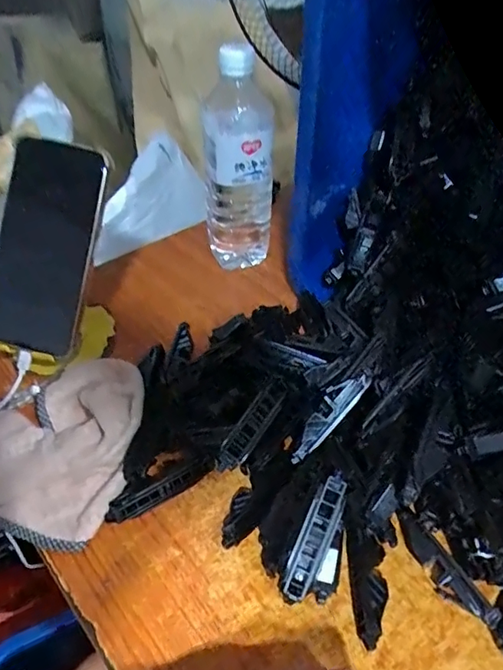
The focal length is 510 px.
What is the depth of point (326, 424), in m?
0.361
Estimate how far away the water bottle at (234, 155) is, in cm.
51.8
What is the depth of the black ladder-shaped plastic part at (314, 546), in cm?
31.5
